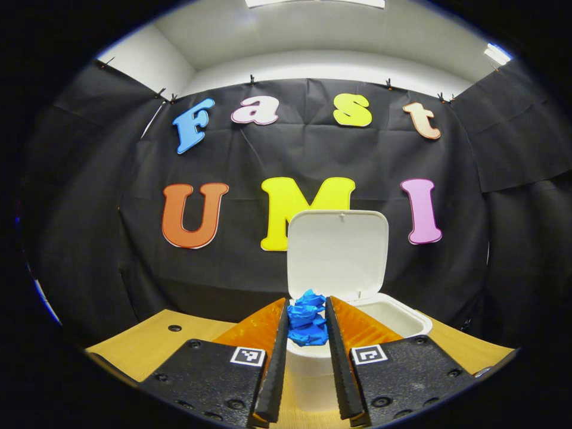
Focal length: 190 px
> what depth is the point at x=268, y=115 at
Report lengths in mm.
720 millimetres
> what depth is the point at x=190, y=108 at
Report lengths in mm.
730 millimetres
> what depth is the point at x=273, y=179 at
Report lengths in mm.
677 millimetres
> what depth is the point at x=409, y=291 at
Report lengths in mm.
579 millimetres
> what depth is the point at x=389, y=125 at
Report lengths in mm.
671 millimetres
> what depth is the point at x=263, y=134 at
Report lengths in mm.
705 millimetres
